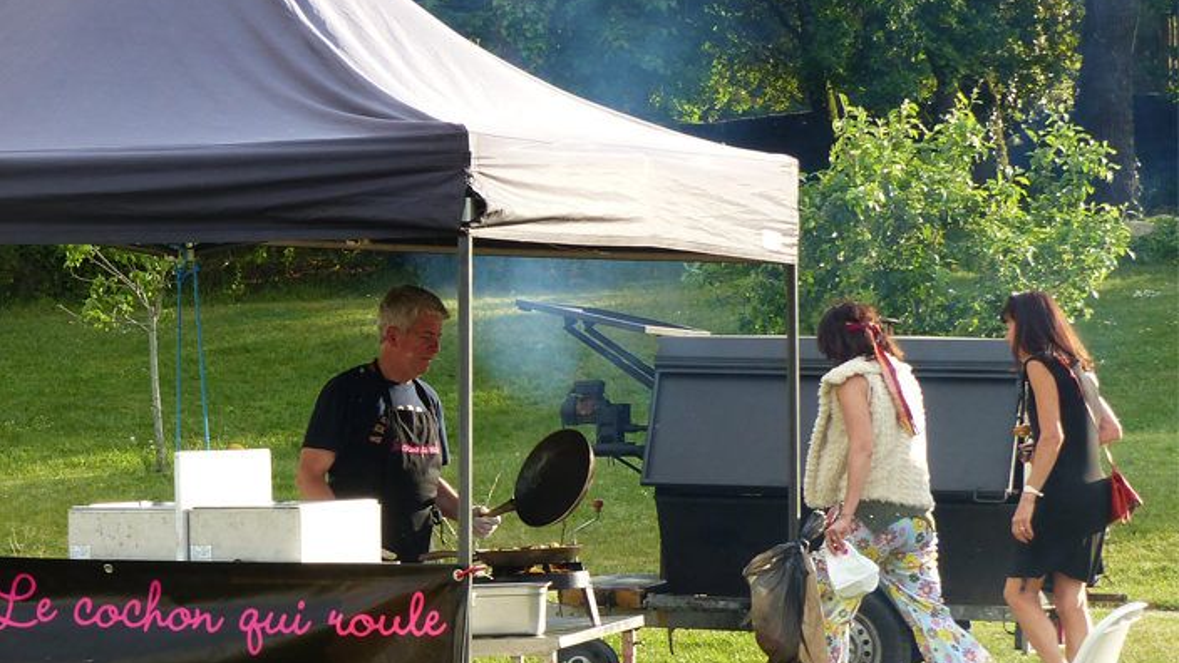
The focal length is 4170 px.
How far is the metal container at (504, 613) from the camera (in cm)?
1212.5
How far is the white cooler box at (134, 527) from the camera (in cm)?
1152.3
